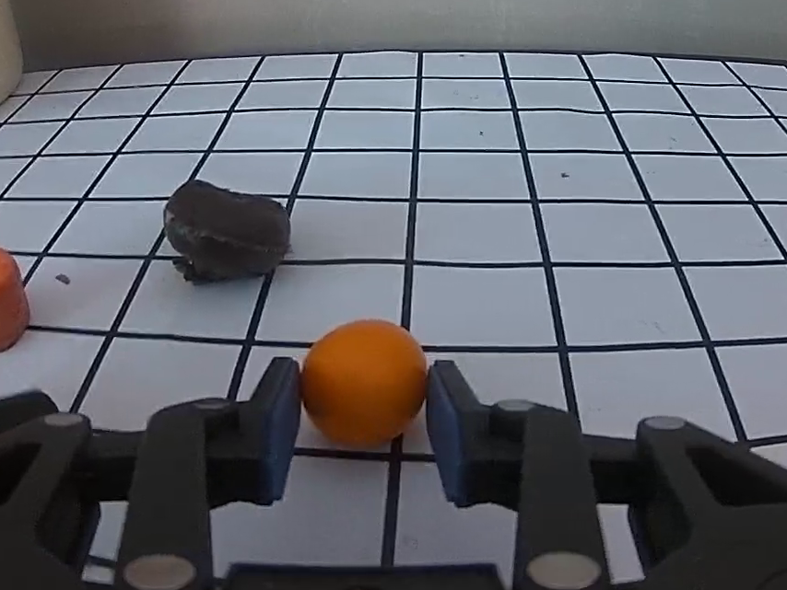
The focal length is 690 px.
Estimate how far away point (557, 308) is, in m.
0.21
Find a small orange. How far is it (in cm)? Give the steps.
Location: (362, 385)
Opposite edges: (364, 319), (364, 445)
Size in pixels = 445 - 319 = 126 px
Actual size ≈ 2.8 cm
Distance = focal length * actual size / size in pixels = 690 * 2.8 / 126 = 15.3 cm
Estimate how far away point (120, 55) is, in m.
0.46
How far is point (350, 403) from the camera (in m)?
0.14
